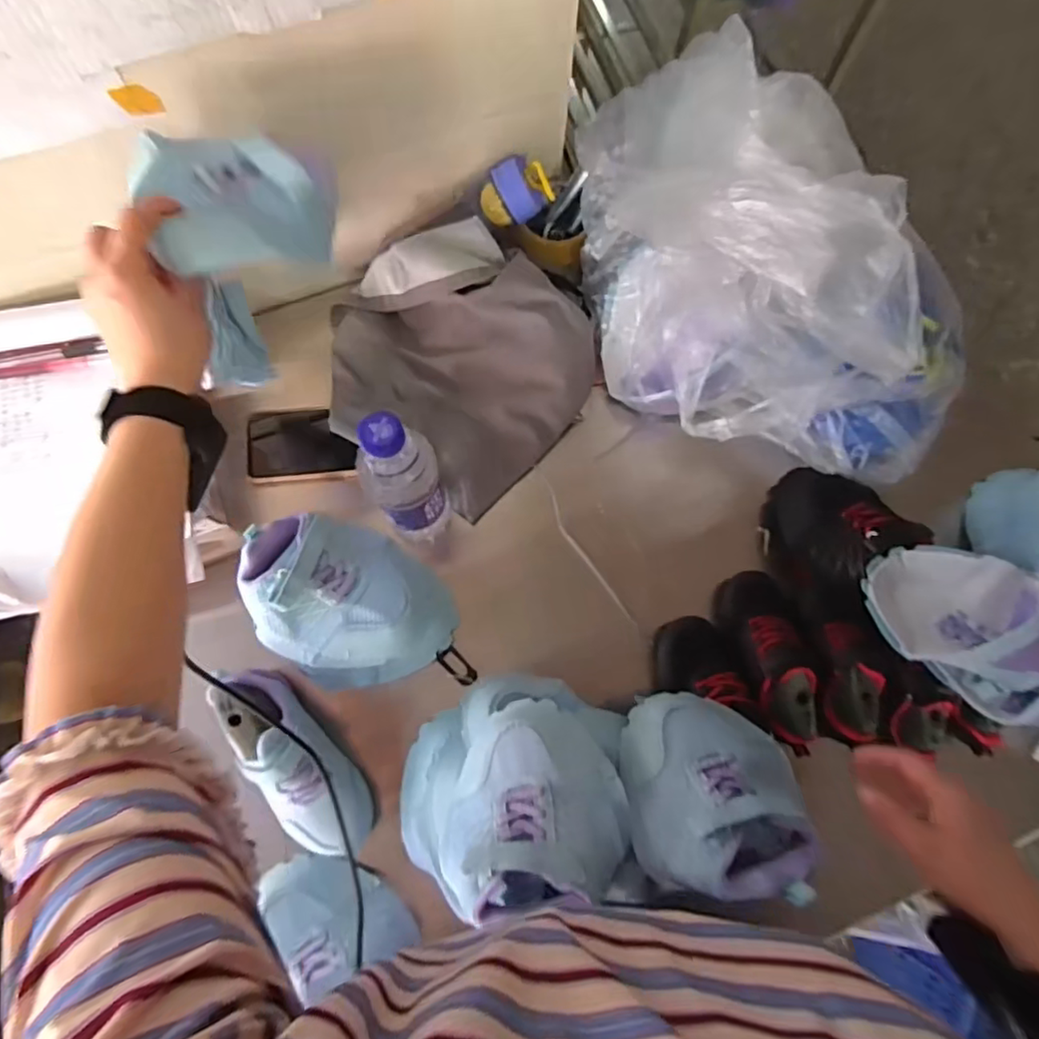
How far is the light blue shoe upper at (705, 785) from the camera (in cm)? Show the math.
Edge pixels: (715, 701), (715, 899)
Physical span across the line of sight ≈ 14.9 cm
Span in the image = 899 - 701 = 198 px
Focal length ≈ 620 px
Distance from the camera = focal length × physical span / span in the image = 620 × 14.9 / 198 = 46.7 cm
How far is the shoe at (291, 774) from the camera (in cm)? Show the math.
Edge pixels: (220, 671), (362, 848)
Physical span across the line of sight ≈ 19.9 cm
Span in the image = √((362 - 220)² + (848 - 671)²) = 227 px
Distance from the camera = focal length × physical span / span in the image = 620 × 19.9 / 227 = 54.4 cm
